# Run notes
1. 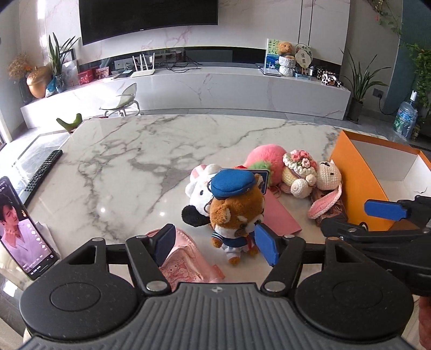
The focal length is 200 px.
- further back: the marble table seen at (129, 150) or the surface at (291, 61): the surface at (291, 61)
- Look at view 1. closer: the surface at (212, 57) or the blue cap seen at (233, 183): the blue cap seen at (233, 183)
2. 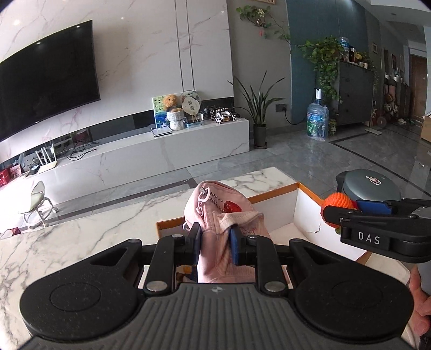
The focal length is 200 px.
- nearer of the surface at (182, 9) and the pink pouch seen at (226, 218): the pink pouch seen at (226, 218)
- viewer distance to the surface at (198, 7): 1298mm
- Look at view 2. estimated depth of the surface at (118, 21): 1105mm
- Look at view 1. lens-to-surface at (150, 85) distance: 1418mm
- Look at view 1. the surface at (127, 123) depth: 567mm
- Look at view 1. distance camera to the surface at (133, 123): 568mm
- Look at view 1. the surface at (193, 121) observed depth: 562mm
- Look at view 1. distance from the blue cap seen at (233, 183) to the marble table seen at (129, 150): 350mm
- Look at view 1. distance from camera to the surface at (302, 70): 1410mm
